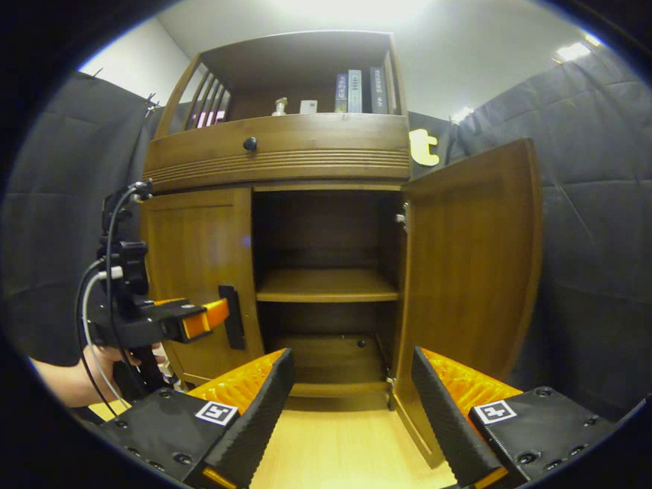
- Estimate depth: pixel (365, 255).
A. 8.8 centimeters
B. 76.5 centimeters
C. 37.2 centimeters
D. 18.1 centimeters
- B
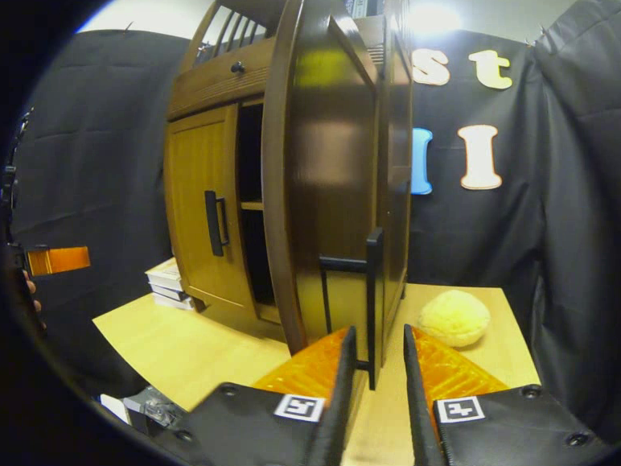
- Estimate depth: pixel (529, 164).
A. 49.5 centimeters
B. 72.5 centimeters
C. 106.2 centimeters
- B
